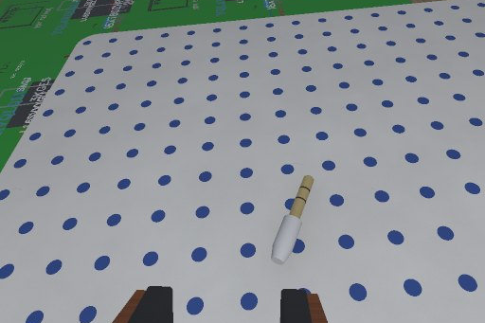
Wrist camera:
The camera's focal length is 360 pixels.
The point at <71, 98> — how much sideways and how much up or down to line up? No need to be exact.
Left 15 cm and up 5 cm.

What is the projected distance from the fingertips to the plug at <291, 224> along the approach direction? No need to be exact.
9 cm.

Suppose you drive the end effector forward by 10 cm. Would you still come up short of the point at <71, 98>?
Yep.

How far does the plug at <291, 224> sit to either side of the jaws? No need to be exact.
Right 2 cm.

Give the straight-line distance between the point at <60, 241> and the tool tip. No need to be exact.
15 cm.

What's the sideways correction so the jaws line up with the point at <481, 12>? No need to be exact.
Right 21 cm.

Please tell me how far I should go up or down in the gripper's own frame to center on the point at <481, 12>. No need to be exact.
Up 13 cm.

